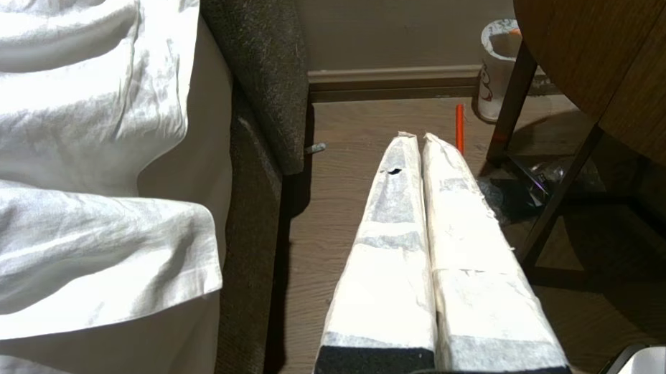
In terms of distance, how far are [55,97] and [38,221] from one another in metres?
0.064

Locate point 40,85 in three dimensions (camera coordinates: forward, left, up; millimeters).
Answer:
(240, 143, 50)

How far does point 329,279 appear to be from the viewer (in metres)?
0.813

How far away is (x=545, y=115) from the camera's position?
36.40 inches

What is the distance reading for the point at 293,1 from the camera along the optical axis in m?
0.740

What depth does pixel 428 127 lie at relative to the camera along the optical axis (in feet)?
3.101

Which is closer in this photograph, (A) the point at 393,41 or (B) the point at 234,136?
(B) the point at 234,136

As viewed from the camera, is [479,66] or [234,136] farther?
[479,66]

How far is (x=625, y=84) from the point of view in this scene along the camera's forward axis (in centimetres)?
30.8

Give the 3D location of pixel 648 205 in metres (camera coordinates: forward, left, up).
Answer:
(0.758, -0.543, -0.032)

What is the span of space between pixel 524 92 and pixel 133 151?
22.83 inches

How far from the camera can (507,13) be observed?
2.607 ft

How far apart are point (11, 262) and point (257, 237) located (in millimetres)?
404

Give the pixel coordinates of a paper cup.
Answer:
(499, 77)

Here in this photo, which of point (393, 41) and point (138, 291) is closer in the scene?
point (138, 291)

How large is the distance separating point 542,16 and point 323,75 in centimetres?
63.9

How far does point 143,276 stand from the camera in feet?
0.819

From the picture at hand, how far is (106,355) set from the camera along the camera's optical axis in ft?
0.935
